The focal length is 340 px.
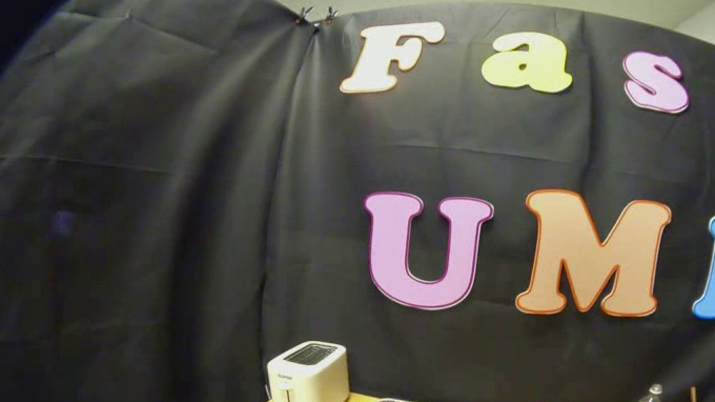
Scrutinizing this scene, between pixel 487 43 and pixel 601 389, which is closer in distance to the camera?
pixel 601 389

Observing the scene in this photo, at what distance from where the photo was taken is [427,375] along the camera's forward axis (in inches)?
27.85

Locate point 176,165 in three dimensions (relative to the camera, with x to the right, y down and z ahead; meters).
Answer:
(-0.457, -0.120, 0.754)

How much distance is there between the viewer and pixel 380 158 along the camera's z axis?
85.8 cm

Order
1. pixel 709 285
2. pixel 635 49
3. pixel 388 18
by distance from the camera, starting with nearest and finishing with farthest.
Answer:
pixel 709 285
pixel 635 49
pixel 388 18

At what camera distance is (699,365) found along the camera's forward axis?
42.0 centimetres

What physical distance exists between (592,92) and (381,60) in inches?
23.45

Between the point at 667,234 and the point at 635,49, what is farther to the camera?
the point at 635,49

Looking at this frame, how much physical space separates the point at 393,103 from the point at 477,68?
0.819ft

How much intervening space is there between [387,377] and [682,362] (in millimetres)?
810

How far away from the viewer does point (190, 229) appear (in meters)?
0.77

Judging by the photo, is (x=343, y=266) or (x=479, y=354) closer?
(x=479, y=354)

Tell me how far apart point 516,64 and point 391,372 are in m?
0.97

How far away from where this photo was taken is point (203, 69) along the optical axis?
818 millimetres

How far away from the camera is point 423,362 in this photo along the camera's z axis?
716 millimetres

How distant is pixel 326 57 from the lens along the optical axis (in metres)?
1.04

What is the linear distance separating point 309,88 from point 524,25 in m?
0.68

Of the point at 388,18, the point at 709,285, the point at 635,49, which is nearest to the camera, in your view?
the point at 709,285

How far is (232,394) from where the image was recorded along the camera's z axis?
2.458 ft

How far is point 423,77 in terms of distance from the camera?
0.87m

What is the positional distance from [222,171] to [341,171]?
32.1 centimetres

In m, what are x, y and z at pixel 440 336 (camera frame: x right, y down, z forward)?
(0.185, 0.358, 0.710)

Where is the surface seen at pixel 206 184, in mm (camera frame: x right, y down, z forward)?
(-394, -64, 816)
